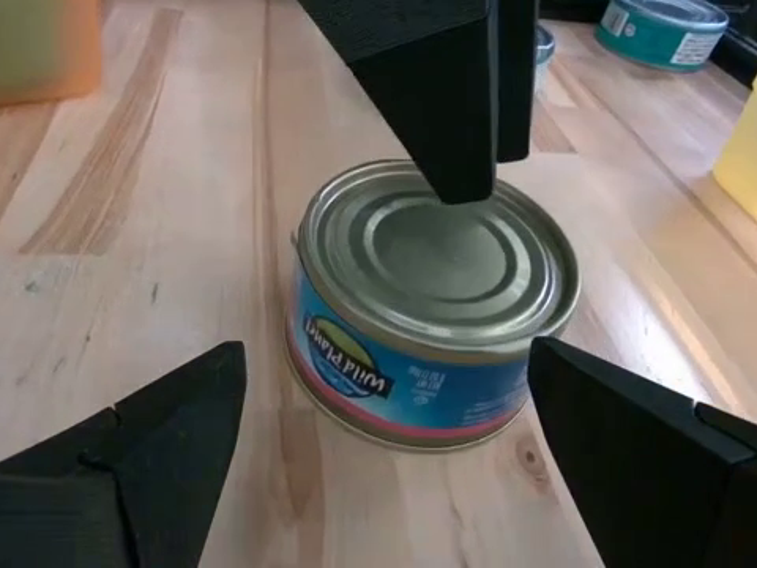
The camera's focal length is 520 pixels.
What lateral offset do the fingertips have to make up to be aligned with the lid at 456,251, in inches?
0.7 right

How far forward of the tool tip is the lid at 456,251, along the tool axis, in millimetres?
39

